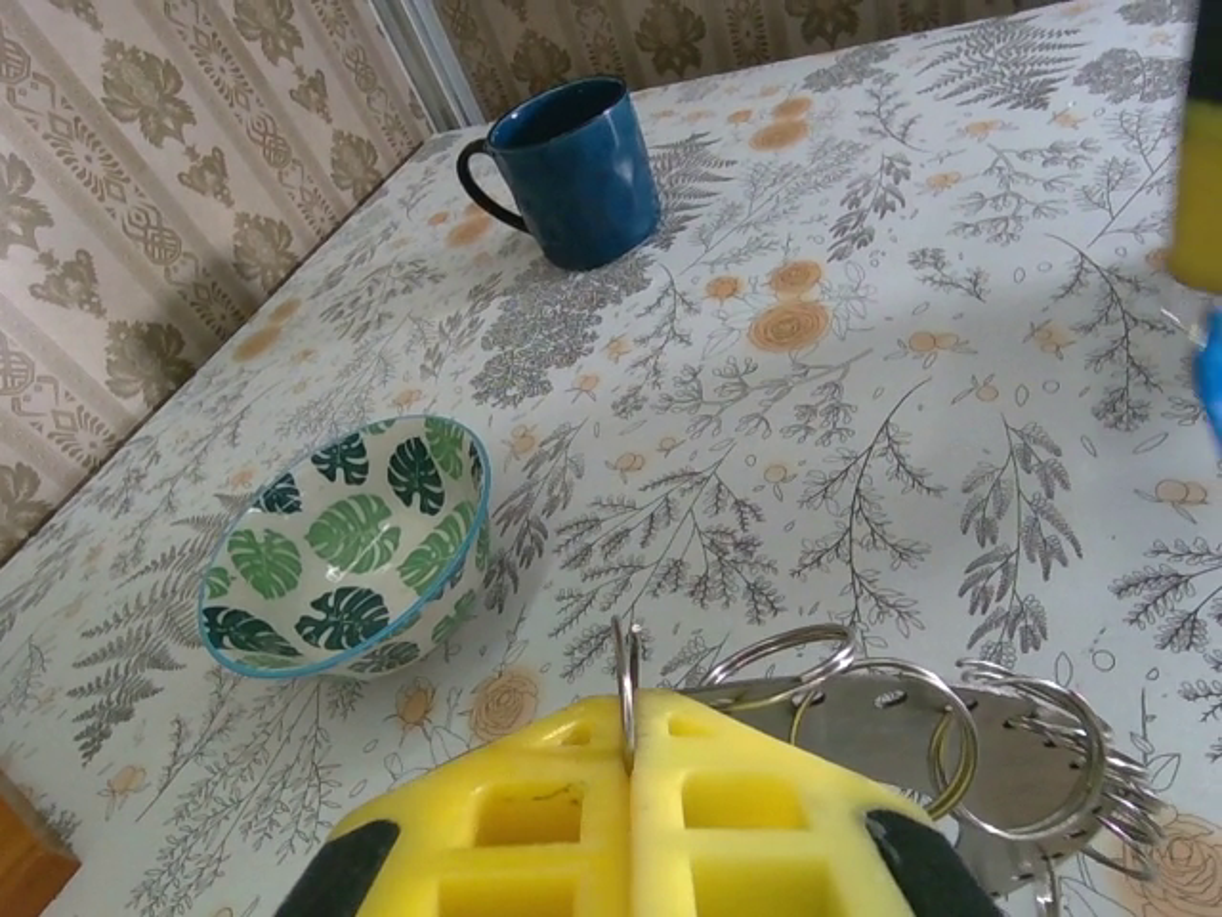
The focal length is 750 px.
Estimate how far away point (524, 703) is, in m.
0.268
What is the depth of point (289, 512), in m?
0.320
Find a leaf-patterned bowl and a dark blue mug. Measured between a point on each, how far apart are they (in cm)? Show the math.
Leaf-patterned bowl: pixel (350, 564), depth ≈ 32.9 cm
Dark blue mug: pixel (569, 153), depth ≈ 41.0 cm
Gap in the image plane ≈ 23.4 cm
Depth gap = 41.0 - 32.9 = 8.1 cm
Straight-line distance = √(gap in the image plane² + depth gap²) = √(23.4² + 8.1²) = 24.8 cm
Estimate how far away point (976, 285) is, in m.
0.341
